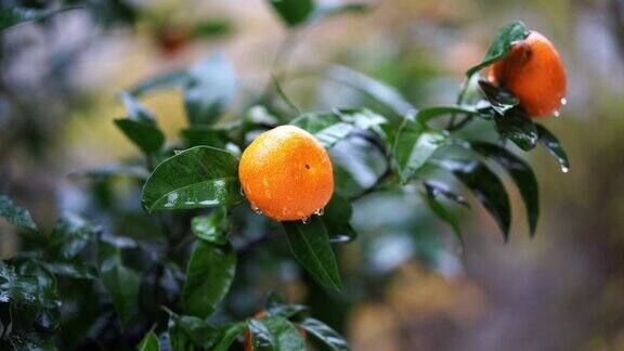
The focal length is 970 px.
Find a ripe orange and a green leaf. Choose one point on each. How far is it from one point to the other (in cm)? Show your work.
Ripe orange: pixel (286, 173), depth ≈ 53.7 cm
Green leaf: pixel (193, 181), depth ≈ 55.4 cm
Gap across the image ≈ 5.4 cm
Depth gap = 55.4 - 53.7 = 1.7 cm
Straight-line distance = √(gap across the image² + depth gap²) = √(5.4² + 1.7²) = 5.7 cm
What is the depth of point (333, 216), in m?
0.618
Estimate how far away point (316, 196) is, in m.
0.551
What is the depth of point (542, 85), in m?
0.595
